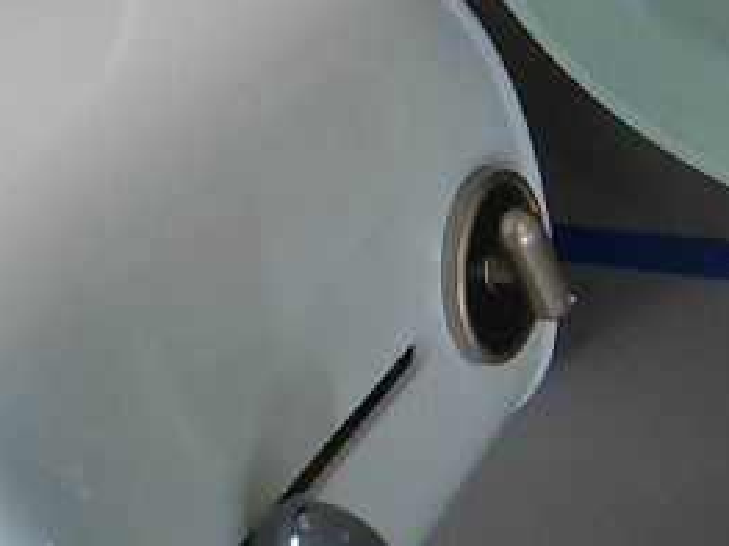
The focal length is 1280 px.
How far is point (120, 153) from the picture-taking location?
7.98 inches

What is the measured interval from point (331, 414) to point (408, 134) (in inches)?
2.24

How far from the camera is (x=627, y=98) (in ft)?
0.797

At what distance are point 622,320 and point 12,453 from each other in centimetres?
17.2

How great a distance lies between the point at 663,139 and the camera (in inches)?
9.52

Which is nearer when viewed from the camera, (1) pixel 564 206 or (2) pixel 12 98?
(2) pixel 12 98

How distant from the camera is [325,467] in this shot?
218 mm

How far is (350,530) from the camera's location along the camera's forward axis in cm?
18.8

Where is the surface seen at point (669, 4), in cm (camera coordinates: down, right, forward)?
(-5.1, 5.7, 24.5)

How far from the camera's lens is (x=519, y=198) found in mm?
262

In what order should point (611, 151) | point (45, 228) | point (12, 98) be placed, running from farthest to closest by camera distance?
point (611, 151)
point (12, 98)
point (45, 228)

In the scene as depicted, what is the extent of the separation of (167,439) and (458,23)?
0.373 ft

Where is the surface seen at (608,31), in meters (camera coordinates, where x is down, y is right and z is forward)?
(-0.046, 0.046, 0.245)

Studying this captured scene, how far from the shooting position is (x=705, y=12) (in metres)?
0.244

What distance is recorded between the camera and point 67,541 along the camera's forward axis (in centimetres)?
17.3

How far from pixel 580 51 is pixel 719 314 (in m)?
0.079

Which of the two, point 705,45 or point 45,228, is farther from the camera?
point 705,45

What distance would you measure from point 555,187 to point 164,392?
134mm

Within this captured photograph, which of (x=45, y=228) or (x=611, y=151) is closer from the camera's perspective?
(x=45, y=228)

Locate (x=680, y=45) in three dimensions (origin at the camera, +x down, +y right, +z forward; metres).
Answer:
(-0.043, 0.059, 0.246)

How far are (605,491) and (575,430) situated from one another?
0.064ft

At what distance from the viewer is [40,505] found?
171mm

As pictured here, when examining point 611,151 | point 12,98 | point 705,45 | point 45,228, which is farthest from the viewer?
point 611,151
